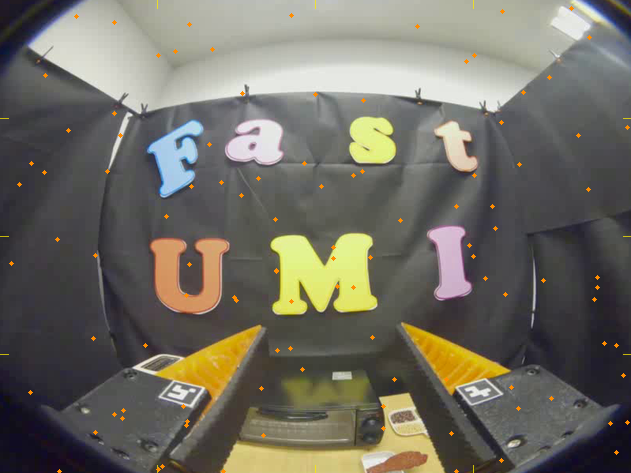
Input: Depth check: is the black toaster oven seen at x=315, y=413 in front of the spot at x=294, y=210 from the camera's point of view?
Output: Yes
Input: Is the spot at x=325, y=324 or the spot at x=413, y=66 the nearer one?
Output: The spot at x=325, y=324
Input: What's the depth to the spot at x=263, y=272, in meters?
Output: 0.803 metres
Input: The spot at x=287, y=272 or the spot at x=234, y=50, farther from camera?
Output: The spot at x=234, y=50
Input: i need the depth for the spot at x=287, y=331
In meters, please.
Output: 0.759 metres
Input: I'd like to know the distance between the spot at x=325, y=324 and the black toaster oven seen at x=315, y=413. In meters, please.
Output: 0.391 metres
